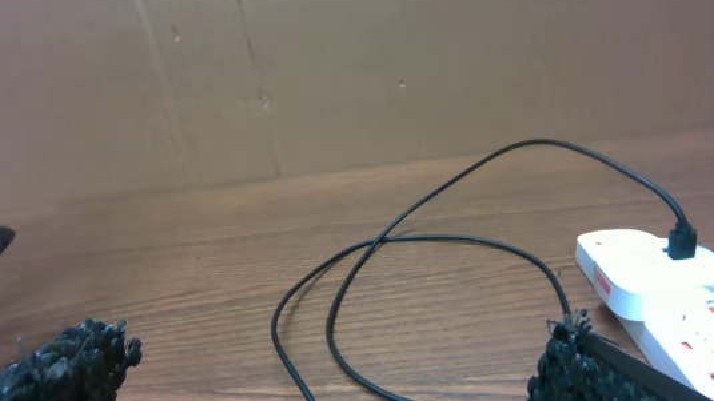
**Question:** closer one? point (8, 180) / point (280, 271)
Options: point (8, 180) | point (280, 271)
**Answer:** point (280, 271)

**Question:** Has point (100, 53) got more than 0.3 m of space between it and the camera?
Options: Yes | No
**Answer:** Yes

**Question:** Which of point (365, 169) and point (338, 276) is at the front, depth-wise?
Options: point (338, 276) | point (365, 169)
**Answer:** point (338, 276)

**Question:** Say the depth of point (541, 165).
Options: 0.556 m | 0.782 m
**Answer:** 0.556 m

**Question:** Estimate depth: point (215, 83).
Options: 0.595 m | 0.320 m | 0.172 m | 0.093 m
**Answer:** 0.595 m

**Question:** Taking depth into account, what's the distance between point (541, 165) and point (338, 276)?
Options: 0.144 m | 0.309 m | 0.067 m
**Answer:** 0.309 m

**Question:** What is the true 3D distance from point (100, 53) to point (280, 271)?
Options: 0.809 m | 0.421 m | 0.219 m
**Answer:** 0.421 m

